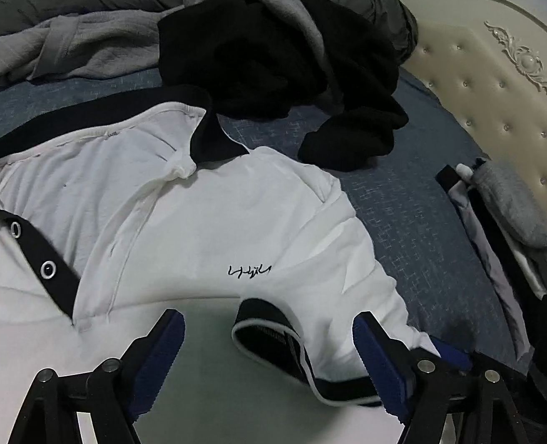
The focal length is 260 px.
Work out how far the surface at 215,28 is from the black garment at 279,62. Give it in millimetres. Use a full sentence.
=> The direct distance between the surface at 215,28 and the black garment at 279,62 works out to 79 mm.
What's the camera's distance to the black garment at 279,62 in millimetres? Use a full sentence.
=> The camera sees the black garment at 279,62 at a depth of 242 mm.
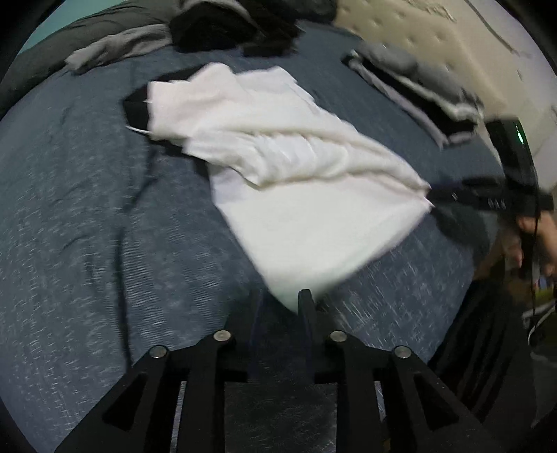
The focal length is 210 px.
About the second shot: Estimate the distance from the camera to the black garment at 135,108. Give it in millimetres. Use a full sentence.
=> The scene depth at the black garment at 135,108 is 176 mm.
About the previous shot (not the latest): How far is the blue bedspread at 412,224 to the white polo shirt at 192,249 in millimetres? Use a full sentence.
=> The distance from the blue bedspread at 412,224 to the white polo shirt at 192,249 is 254 mm.
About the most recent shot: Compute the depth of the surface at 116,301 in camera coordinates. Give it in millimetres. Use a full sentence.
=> Along the camera's viewing axis, the surface at 116,301 is 133 mm out.
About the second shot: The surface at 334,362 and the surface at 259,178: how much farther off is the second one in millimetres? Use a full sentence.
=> The depth gap between the surface at 334,362 and the farther surface at 259,178 is 116 mm.
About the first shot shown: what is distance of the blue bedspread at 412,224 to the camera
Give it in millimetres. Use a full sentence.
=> Relative to the camera, the blue bedspread at 412,224 sits at a depth of 281 mm.
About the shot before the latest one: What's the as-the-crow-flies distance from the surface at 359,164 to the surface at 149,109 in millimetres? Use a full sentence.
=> A straight line from the surface at 359,164 to the surface at 149,109 would be 234 mm long.
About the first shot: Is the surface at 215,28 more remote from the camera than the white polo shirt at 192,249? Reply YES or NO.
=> YES
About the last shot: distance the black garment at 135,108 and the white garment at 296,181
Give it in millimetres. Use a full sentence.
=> Measured in 3D, the distance from the black garment at 135,108 to the white garment at 296,181 is 210 mm.
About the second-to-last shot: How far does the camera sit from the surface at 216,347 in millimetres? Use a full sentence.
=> The surface at 216,347 appears at a camera distance of 134 mm.
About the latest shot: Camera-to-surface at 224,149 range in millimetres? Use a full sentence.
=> Looking through the camera, the surface at 224,149 is about 177 mm away.
